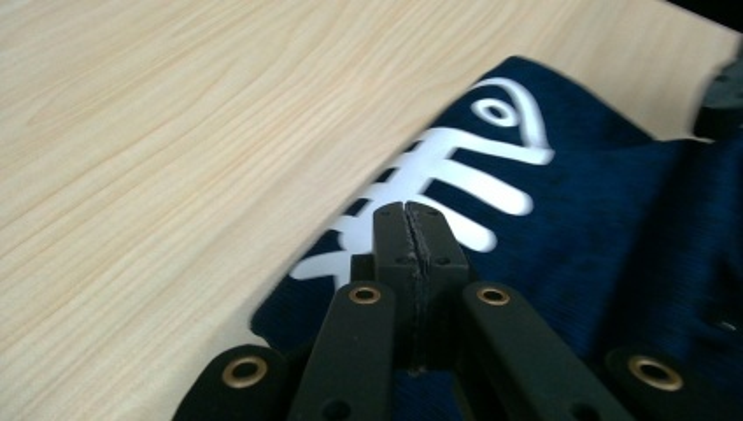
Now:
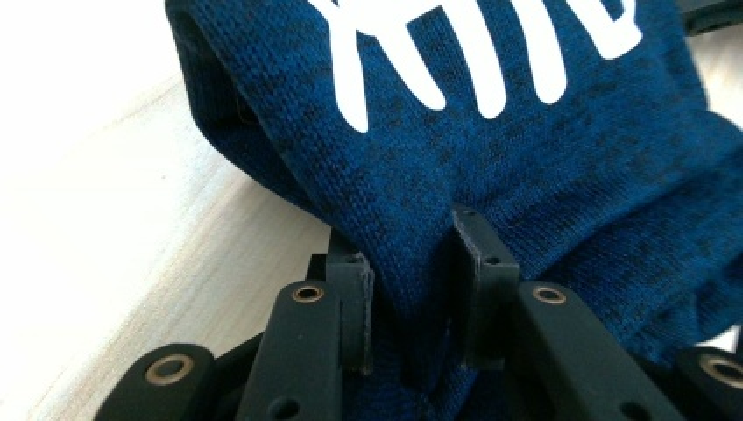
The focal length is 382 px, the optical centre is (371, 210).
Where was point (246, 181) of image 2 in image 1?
hidden
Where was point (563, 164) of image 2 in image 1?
[594, 290]
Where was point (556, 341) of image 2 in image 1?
on the gripper
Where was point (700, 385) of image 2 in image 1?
on the gripper
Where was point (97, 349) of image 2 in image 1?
out of view
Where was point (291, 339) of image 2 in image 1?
on the gripper
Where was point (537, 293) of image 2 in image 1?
on the gripper
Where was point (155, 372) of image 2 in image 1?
on the gripper
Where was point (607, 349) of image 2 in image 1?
on the gripper
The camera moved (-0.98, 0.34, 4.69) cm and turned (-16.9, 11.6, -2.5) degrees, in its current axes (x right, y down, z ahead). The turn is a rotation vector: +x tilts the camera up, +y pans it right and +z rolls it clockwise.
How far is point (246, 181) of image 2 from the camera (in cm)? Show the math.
Same point in image 1: hidden, so can't triangulate
Depth ≈ 12.8 cm
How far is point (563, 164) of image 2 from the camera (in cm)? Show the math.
Same point in image 1: (594, 290)
Lens distortion: small
Without the rotation = (594, 290) rotated by (16.9, -11.6, 2.5) degrees = (496, 181)
Disparity in x = 496 - 563 = -67 px
Pixels from centre = 496 - 371 = 125 px
Depth = (focal length * move right - pixels from centre * move ahead) / disparity = (382 * (-0.98) - 125 * 4.69) / (-67) = (-374.36 - 586.25) / (-67) = -960.61 / (-67) = 14.3 cm
